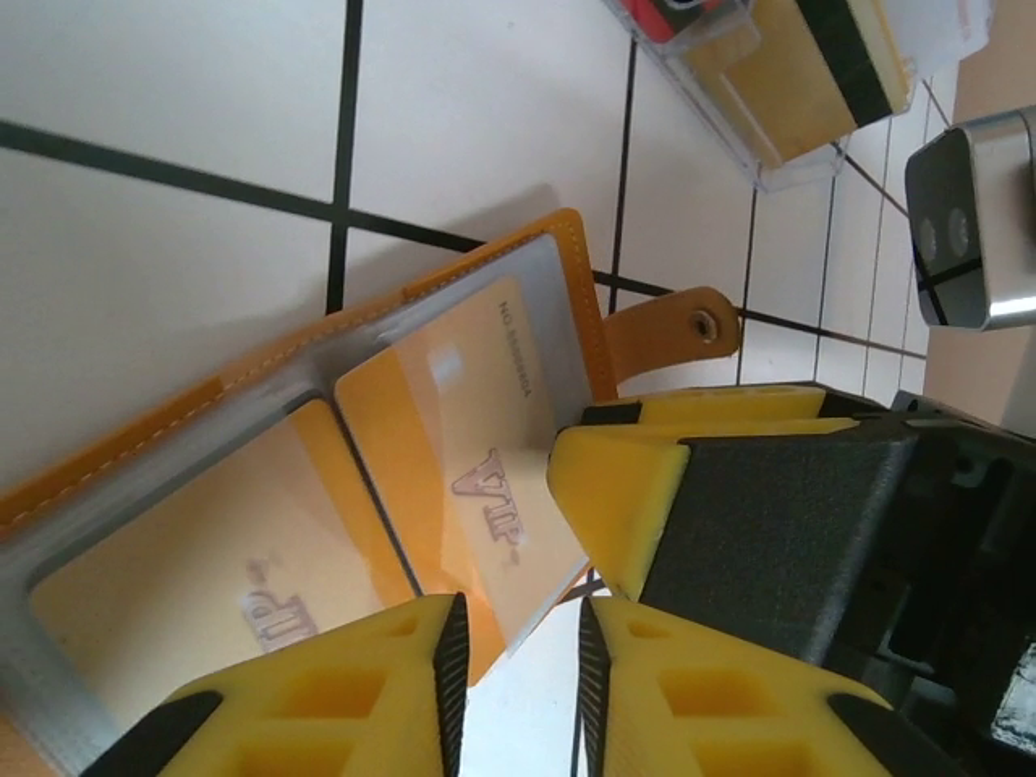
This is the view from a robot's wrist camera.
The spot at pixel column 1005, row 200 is 10.2 cm above the table.
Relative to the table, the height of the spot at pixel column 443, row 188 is 0.0 cm.
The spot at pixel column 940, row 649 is 10.2 cm above the table.
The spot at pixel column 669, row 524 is 6.1 cm above the table.
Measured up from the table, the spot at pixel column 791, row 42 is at 3.1 cm.
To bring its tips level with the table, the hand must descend 6.0 cm.
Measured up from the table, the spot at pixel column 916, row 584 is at 9.8 cm.
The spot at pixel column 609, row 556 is 4.8 cm above the table.
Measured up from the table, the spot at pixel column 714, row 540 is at 6.8 cm.
